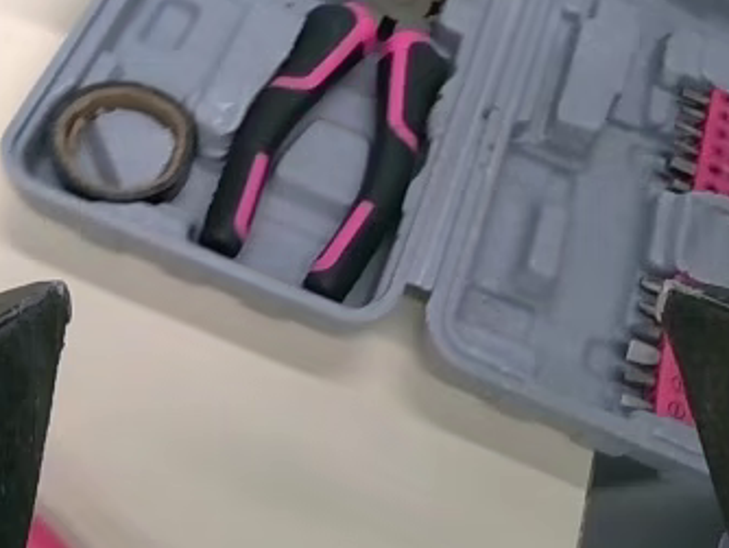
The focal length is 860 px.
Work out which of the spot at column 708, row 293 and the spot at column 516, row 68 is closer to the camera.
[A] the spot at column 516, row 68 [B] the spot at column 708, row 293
[B] the spot at column 708, row 293
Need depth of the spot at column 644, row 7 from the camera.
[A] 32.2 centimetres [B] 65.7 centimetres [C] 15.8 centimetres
[A] 32.2 centimetres
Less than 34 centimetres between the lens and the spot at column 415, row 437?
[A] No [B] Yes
[B] Yes
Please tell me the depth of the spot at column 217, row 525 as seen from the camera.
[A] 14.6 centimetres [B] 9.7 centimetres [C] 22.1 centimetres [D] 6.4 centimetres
[C] 22.1 centimetres
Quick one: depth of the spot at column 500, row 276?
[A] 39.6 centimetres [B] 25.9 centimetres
[B] 25.9 centimetres
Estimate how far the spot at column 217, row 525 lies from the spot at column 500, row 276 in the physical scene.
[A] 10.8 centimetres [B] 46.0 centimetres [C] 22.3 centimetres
[A] 10.8 centimetres
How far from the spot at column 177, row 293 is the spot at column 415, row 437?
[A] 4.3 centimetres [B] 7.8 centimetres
[B] 7.8 centimetres
